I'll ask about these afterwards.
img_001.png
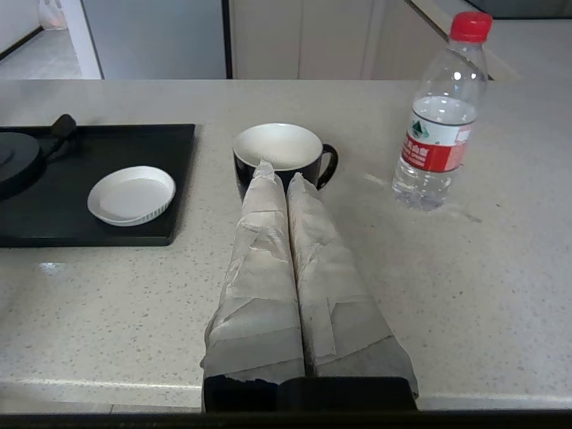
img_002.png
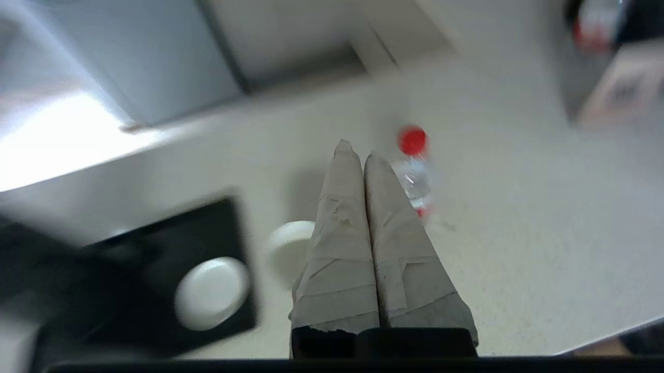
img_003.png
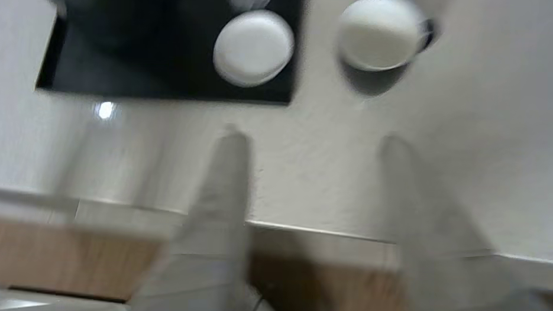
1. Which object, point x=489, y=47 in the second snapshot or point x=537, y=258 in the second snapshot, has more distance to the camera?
point x=489, y=47 in the second snapshot
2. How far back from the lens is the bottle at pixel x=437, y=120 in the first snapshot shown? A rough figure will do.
382 mm
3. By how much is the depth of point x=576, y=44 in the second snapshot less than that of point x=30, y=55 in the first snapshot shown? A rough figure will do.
2493 mm
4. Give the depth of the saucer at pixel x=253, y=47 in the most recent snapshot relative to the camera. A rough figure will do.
508 mm
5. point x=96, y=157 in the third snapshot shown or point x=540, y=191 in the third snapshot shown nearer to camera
point x=540, y=191 in the third snapshot shown
